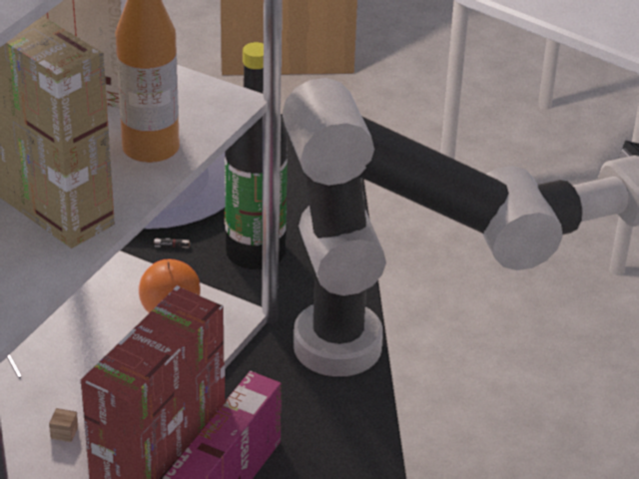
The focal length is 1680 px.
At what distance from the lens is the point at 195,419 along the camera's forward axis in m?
1.753

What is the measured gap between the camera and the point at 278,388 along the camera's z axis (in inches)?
71.36

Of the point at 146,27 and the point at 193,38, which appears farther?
the point at 193,38

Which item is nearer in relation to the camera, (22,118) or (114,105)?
(22,118)

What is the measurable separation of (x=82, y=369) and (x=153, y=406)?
0.998 feet

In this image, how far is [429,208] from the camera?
181.5 cm

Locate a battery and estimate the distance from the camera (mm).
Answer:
(172, 242), 2127 mm

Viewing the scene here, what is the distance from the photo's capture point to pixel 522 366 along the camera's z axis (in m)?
2.882

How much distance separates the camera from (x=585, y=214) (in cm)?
186.6

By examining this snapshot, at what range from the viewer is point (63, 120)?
60.15 inches

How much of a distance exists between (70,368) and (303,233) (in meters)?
0.313

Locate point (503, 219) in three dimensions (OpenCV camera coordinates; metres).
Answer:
(0.197, -0.022, 1.794)

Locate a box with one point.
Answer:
(155, 389)

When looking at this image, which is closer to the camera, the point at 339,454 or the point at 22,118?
the point at 22,118

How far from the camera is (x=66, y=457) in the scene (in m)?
1.831

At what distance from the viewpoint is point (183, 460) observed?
1723 millimetres

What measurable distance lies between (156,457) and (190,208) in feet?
1.798

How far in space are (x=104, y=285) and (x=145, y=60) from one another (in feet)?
1.549

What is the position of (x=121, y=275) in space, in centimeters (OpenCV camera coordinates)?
(-24.4, 4.5, 207.0)
